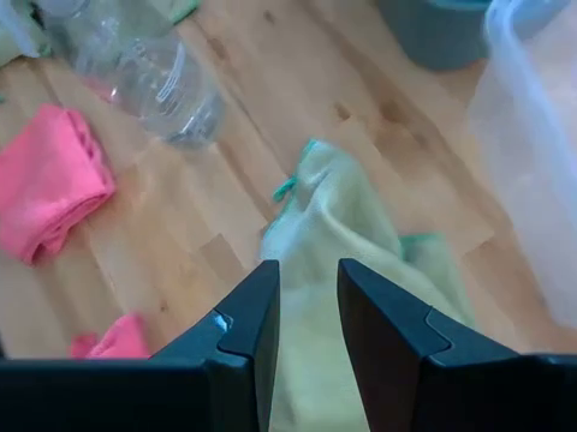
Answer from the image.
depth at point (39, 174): 0.416 metres
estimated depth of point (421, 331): 0.067 metres
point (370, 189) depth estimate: 0.375 metres
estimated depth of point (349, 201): 0.348 metres
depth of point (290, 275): 0.325 metres
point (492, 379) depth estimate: 0.046 metres
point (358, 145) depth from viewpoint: 0.396 metres
